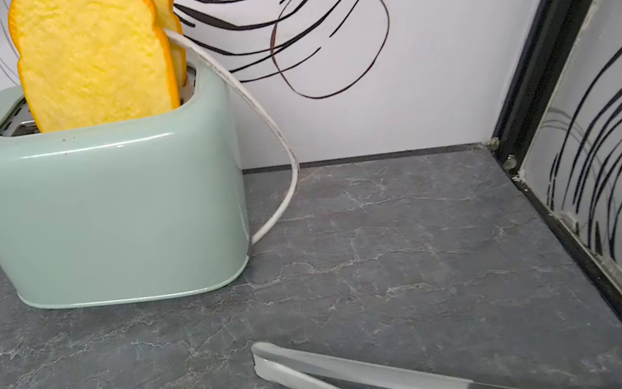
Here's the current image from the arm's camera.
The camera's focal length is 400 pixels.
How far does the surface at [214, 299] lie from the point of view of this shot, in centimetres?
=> 34.5 centimetres, roughly.
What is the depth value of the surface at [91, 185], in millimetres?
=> The surface at [91, 185] sits about 250 millimetres away.
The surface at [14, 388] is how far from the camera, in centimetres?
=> 26.7 centimetres.
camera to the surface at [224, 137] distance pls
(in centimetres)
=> About 27.9 centimetres from the camera.
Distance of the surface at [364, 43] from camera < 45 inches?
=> Yes.
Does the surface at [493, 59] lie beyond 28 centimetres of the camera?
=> Yes.
